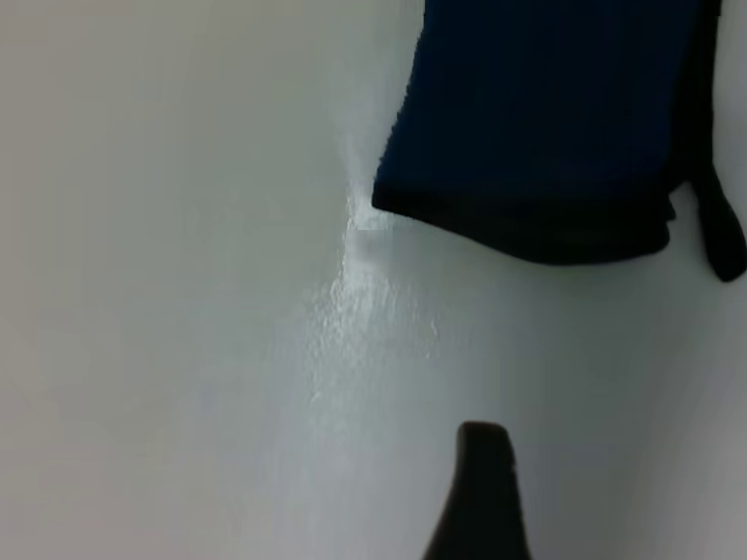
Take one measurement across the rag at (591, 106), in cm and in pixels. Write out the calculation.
Real size ≈ 10.8 cm
Edge pixels: (402, 106), (712, 106)
Apparent size = 712 - 402 = 310 px
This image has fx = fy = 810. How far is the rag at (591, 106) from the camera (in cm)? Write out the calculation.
Depth = focal length × real size / apparent size = 810 × 10.8 / 310 = 28.2 cm
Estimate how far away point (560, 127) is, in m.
0.274
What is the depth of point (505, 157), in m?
0.274
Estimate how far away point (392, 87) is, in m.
0.286
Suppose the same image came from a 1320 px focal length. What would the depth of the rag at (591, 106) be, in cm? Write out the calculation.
Depth = focal length × real size / apparent size = 1320 × 10.8 / 310 = 46.0 cm
